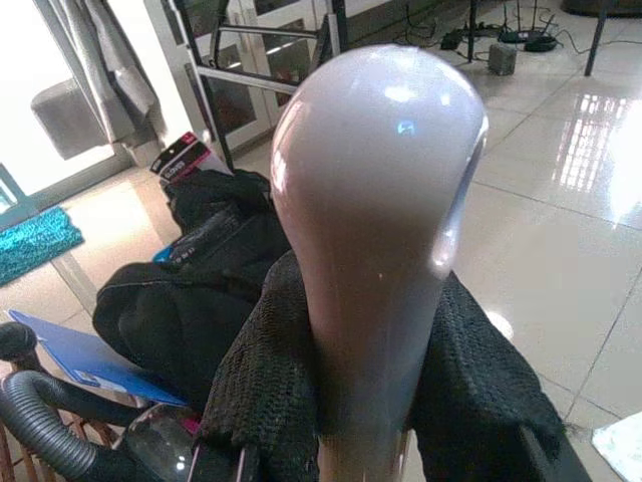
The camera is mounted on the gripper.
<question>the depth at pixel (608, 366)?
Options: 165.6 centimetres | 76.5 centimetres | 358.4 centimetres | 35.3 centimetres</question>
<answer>76.5 centimetres</answer>
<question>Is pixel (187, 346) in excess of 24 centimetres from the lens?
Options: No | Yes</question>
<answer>Yes</answer>
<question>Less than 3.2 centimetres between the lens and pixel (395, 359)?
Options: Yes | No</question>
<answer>No</answer>
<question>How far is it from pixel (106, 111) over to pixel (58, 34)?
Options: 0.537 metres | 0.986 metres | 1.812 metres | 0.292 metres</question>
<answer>0.292 metres</answer>
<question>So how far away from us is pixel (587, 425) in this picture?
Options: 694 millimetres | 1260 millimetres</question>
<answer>694 millimetres</answer>
